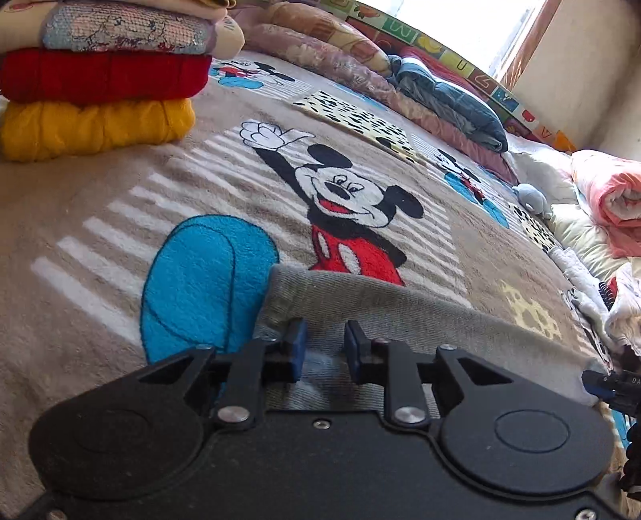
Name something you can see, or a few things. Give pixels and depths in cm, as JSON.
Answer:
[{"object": "grey knit garment", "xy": [401, 312], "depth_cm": 17.9}, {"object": "Mickey Mouse blanket", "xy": [120, 208], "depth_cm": 16.2}]

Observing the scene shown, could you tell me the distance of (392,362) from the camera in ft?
0.28

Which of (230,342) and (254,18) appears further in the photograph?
(254,18)

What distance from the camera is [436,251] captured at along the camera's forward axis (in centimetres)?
30.1

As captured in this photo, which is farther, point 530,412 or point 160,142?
point 160,142

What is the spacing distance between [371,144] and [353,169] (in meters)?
0.16

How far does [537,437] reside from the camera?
43 mm

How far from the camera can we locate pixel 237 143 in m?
0.29

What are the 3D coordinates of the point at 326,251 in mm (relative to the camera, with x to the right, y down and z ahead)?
(3, -5, 217)

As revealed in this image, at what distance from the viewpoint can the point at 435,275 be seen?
26.0 centimetres

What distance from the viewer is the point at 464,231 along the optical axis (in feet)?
1.25

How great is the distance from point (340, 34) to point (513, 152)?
0.89 meters

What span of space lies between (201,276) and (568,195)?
4.479ft

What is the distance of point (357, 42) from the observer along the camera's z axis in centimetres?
97.0

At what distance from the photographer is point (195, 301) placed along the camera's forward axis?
0.471ft

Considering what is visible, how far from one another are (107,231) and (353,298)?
0.15 m

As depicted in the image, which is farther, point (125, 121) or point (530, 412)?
point (125, 121)

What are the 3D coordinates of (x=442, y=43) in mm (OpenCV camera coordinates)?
(621, -1111, 1151)
